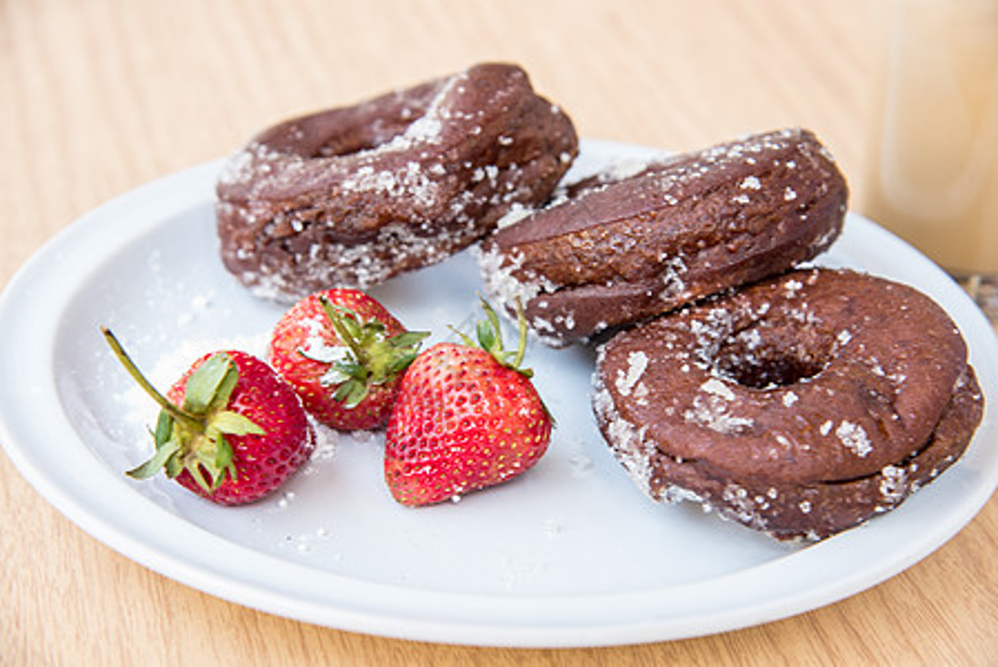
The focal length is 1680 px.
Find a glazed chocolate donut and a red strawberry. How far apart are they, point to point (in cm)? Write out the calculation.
Glazed chocolate donut: pixel (790, 399), depth ≈ 35.3 cm
Red strawberry: pixel (225, 427), depth ≈ 34.4 cm
Offset in the image plane ≈ 11.7 cm
Depth offset = 35.3 − 34.4 = 0.9 cm
Total distance = √(offset in the image plane² + depth offset²) = √(11.7² + 0.9²) = 11.7 cm
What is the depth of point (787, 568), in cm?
33.6
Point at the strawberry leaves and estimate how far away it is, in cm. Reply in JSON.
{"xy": [194, 423], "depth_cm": 34.7}
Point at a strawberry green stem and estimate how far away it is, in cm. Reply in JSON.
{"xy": [147, 385], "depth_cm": 34.0}
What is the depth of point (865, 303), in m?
0.38
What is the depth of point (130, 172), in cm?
51.2
